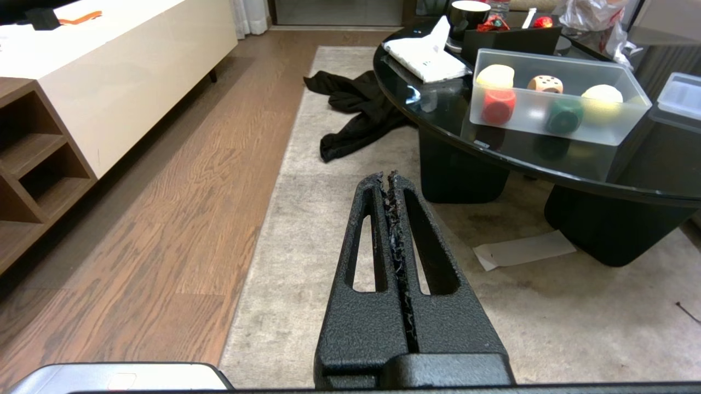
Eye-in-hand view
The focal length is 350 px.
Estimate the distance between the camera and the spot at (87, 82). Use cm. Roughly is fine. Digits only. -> 95
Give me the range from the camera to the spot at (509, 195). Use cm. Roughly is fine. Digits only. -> 112
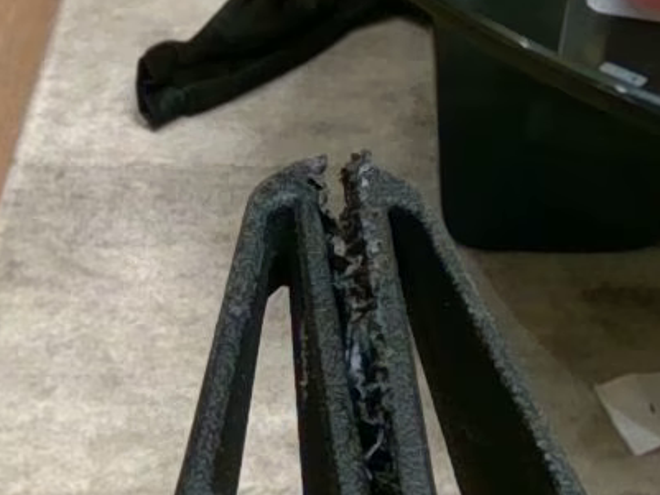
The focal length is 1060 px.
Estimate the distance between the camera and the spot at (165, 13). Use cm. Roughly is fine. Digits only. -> 144
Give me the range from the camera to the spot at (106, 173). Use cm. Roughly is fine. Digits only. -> 118
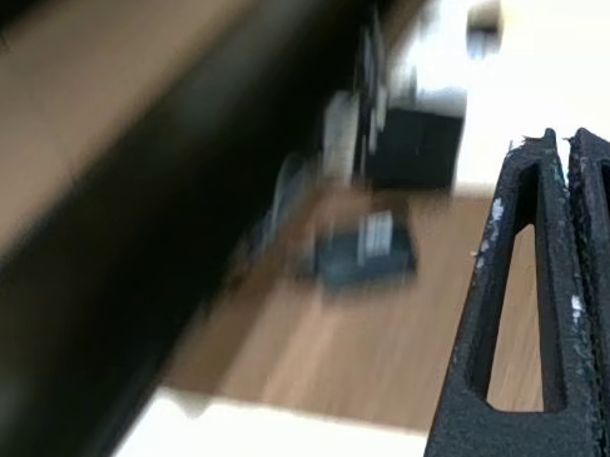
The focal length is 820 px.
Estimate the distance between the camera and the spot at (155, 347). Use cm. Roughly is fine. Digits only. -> 93
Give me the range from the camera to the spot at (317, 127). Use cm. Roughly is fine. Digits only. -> 120
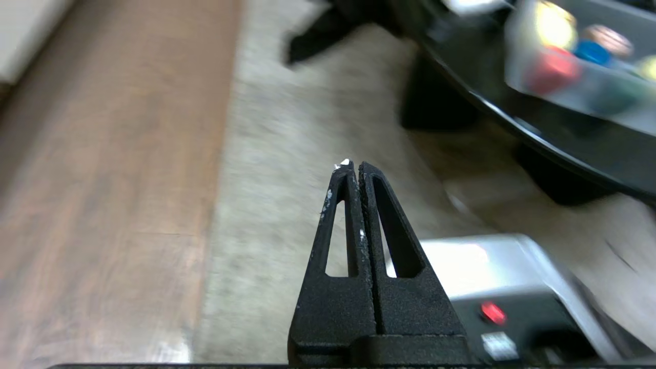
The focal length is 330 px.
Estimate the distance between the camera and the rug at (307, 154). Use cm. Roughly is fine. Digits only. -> 89
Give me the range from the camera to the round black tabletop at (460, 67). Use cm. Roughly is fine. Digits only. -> 50
